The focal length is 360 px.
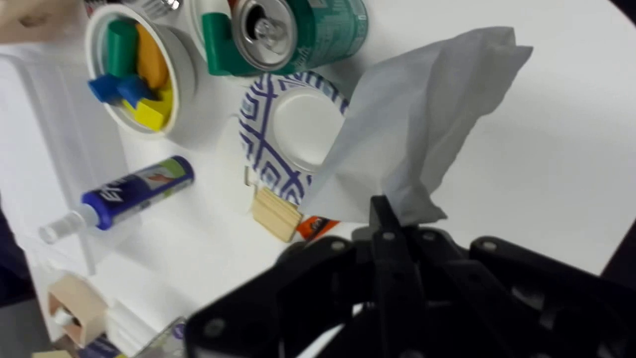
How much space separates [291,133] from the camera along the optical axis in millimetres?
414

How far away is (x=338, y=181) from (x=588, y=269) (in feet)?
0.970

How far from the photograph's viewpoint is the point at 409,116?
146mm

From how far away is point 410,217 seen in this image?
0.143 m

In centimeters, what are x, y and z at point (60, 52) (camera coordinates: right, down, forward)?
(-39.9, -19.8, 56.1)

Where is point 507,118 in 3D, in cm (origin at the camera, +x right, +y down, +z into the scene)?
(16.0, -5.4, 31.2)

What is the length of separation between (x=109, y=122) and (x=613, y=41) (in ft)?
2.030

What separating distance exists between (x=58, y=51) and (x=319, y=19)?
511 millimetres

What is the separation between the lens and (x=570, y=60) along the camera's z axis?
0.277 m

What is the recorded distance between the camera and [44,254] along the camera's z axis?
0.622 meters

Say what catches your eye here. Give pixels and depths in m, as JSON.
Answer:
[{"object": "patterned bowl", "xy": [258, 132], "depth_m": 0.415}, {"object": "napkin", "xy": [412, 124], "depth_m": 0.146}, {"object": "soda can", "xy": [325, 35], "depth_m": 0.272}]

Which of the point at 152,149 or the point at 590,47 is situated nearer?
the point at 590,47

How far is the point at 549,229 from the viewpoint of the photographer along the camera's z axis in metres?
0.331

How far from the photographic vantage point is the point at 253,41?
25.7 cm

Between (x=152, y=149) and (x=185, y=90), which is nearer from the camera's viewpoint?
(x=185, y=90)

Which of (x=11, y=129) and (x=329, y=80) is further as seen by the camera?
(x=11, y=129)

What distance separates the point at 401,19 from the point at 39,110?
45.2 centimetres

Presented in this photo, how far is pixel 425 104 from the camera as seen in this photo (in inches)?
5.64
